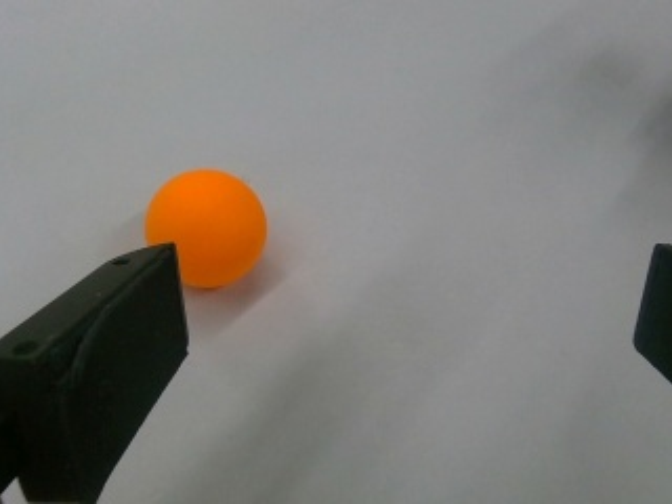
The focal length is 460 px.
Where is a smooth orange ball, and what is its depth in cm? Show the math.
Position in the image: (204, 215)
Endpoints: (168, 181), (248, 270)
Apparent size = sqrt((248 - 168)^2 + (270 - 181)^2) = 120 px
Physical size ≈ 3.9 cm
Depth = focal length * physical size / apparent size = 460 * 3.9 / 120 = 14.9 cm
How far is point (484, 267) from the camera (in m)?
0.19
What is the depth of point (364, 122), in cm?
23.1
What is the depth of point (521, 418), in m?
0.16
